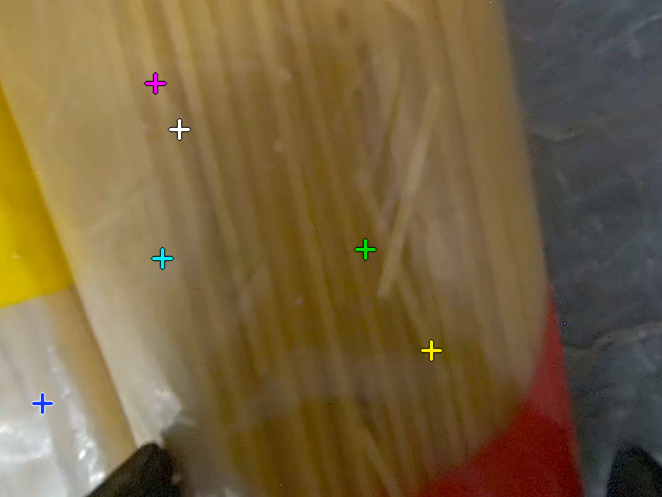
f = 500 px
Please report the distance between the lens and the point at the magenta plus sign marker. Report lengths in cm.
7.2 cm
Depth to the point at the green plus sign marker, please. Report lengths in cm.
7.4 cm
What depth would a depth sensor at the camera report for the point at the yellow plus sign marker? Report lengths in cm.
7.8 cm
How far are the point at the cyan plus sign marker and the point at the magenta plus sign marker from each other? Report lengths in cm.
2.5 cm
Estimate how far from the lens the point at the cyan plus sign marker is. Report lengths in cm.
8.1 cm
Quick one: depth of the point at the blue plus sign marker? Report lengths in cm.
11.0 cm
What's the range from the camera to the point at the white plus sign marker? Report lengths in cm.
7.3 cm
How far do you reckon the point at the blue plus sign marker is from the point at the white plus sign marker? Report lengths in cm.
6.6 cm
